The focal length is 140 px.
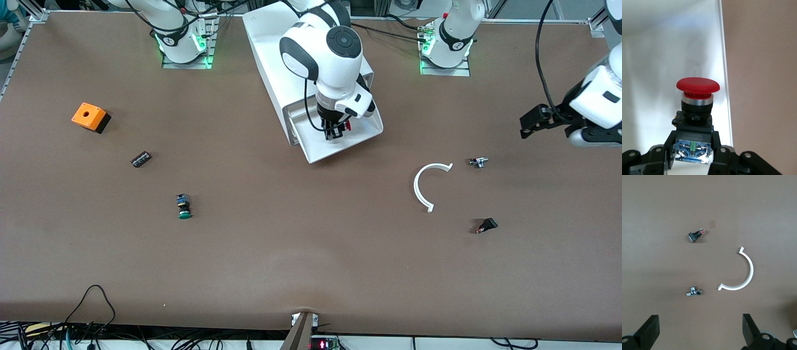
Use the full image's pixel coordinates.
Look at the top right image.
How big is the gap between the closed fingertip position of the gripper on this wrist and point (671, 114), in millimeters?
62

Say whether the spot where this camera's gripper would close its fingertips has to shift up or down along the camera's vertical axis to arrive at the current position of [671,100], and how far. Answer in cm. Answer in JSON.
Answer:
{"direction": "up", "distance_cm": 4.2}

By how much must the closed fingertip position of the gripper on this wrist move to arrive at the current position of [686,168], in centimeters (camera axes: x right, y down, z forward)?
(-1.9, 6.3, 5.0)

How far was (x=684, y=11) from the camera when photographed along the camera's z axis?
181 mm

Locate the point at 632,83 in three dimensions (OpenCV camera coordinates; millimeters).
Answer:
(-109, -5, 196)

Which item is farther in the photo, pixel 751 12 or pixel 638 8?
pixel 751 12

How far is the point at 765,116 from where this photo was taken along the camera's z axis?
0.368 metres

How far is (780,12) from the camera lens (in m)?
0.319

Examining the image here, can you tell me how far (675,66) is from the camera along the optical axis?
194mm

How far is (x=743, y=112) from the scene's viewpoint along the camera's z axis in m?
0.363

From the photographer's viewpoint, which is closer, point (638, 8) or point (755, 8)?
point (638, 8)

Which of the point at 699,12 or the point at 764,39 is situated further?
the point at 764,39

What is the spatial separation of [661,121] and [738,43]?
239mm

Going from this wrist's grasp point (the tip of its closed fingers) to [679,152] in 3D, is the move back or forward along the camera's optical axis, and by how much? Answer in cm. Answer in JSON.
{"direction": "back", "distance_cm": 3.4}

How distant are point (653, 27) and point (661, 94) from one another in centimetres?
9.2

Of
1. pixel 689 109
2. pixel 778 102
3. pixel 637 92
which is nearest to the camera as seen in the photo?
pixel 689 109

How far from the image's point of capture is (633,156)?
0.104 m

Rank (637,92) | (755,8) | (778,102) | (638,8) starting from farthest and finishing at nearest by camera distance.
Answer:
(778,102) → (755,8) → (637,92) → (638,8)

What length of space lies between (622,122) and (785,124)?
37.2 centimetres

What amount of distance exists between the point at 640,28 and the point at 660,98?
3.83 inches

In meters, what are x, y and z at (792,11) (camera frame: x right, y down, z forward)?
(0.186, -0.169, 0.320)

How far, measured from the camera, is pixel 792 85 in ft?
1.161

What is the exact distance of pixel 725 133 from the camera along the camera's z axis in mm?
215

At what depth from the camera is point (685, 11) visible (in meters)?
0.181

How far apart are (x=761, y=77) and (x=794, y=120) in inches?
5.91

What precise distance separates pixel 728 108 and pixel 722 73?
5.3 cm

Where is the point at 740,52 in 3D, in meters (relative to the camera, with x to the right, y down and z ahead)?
(0.072, -0.082, 0.332)
